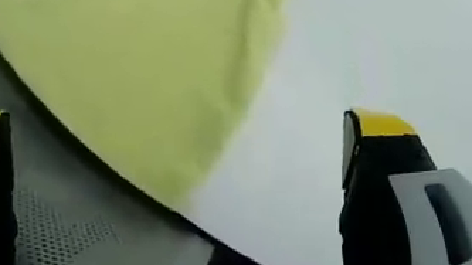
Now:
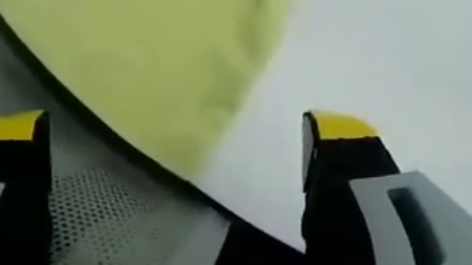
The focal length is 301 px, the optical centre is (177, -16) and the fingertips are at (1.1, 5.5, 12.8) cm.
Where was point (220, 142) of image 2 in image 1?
[205, 179]
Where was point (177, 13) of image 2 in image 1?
[167, 64]
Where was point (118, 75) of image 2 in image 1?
[112, 117]
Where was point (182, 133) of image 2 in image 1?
[169, 170]
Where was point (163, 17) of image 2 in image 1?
[154, 67]
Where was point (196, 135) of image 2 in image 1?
[183, 172]
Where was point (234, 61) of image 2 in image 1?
[218, 107]
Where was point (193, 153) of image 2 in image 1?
[180, 188]
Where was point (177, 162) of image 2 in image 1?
[166, 195]
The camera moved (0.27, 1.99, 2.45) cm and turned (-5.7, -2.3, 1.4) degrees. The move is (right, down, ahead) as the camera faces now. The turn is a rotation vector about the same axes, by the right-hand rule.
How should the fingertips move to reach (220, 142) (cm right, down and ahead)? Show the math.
Match in image 1: (205, 179)
Lens distortion: too large to triangulate
Depth by eye: about 16.3 cm
Right of the camera: about 2.6 cm
Down from the camera: about 9.5 cm
Offset = (right, down, depth) - fingertips = (2.6, 9.5, 16.3) - (1.1, 5.5, 12.8) = (1.5, 4.0, 3.5) cm
Is that point where the fingertips would close? no
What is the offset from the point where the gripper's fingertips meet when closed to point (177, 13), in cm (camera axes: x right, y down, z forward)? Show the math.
Match in image 1: (167, 64)
Lens distortion: too large to triangulate
Depth by eye: about 21.6 cm
Right of the camera = (x - centre x) * depth / focal length = (177 - 177) * 21.6 / 301 = 0.0 cm
Down from the camera = (y - centre y) * depth / focal length = (13 - (-16)) * 21.6 / 301 = 2.1 cm
Offset = (right, down, depth) - fingertips = (0.0, 2.1, 21.6) - (1.1, 5.5, 12.8) = (-1.1, -3.4, 8.8) cm
Is that point where the fingertips would close? no
